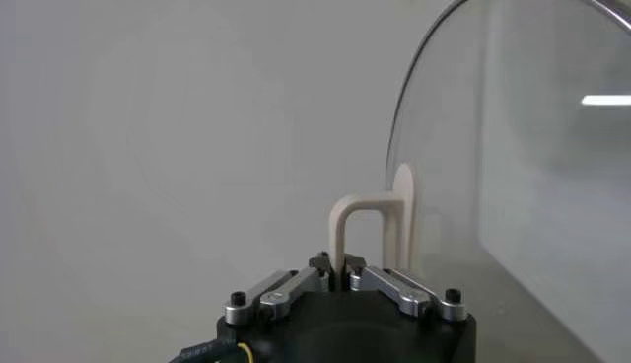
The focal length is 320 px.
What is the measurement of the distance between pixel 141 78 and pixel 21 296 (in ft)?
2.05

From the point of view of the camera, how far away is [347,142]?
624 millimetres

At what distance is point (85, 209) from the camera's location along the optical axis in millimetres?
708

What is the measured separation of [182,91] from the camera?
2.064 feet

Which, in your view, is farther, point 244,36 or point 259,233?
point 259,233

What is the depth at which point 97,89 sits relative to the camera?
25.31 inches

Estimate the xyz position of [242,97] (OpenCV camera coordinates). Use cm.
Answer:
(-14.7, -16.8, 62.2)

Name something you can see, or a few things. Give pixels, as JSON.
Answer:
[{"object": "glass", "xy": [513, 178]}]

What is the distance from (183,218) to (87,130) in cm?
26.6

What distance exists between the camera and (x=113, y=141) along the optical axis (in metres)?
0.67

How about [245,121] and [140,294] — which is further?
[140,294]

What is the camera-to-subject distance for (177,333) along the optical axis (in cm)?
76.0

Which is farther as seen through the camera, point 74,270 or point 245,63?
point 74,270

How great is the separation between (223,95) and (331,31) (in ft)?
0.78

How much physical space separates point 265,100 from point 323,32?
0.534ft

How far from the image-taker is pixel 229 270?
711 millimetres

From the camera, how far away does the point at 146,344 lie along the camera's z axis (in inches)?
30.43

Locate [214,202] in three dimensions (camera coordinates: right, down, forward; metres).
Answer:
(-0.218, 0.038, 0.677)
